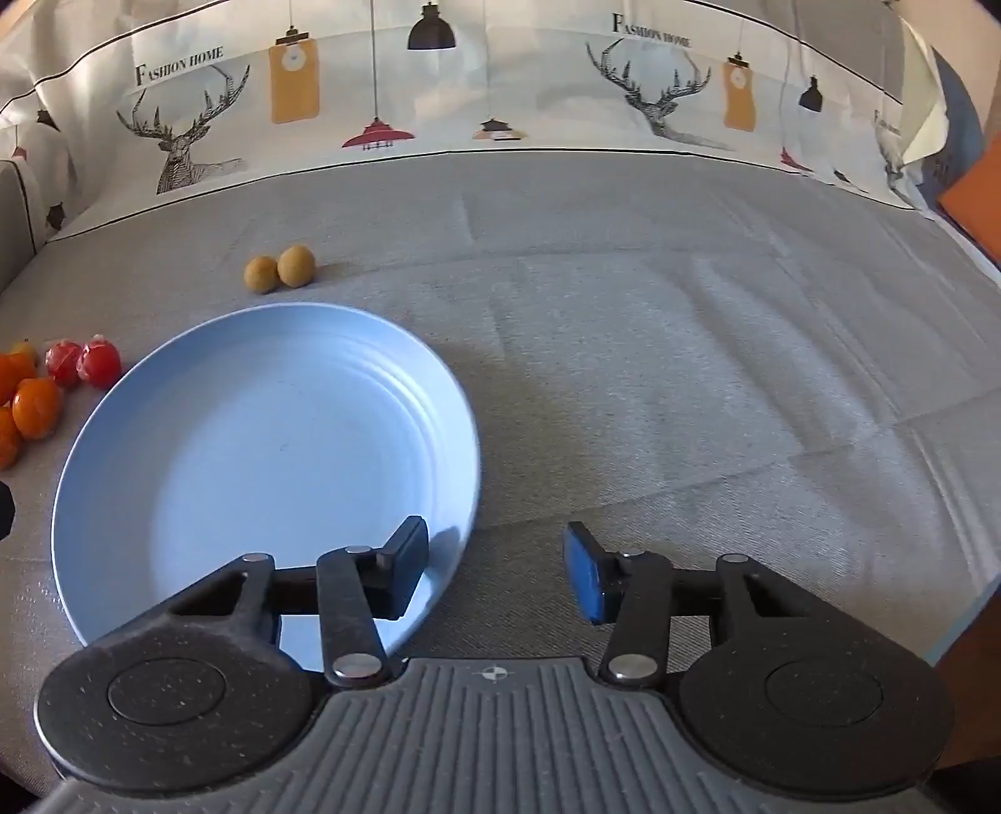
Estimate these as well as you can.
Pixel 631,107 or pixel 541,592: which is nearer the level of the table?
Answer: The one that's lower is pixel 541,592.
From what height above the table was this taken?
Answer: The lens's height over the table is 17.0 cm.
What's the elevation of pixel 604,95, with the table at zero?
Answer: Measured up from the table, pixel 604,95 is at 4.3 cm.
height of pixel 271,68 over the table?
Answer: Measured up from the table, pixel 271,68 is at 10.5 cm.
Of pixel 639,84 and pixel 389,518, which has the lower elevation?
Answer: Of pixel 639,84 and pixel 389,518, pixel 389,518 is lower.
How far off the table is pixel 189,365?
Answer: Measured up from the table, pixel 189,365 is at 1.8 cm.
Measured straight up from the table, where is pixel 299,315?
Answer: Relative to the table, the height of pixel 299,315 is 2.4 cm.
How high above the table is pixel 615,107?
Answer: Pixel 615,107 is 2.9 cm above the table.
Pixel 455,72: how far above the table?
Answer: Pixel 455,72 is 6.9 cm above the table.
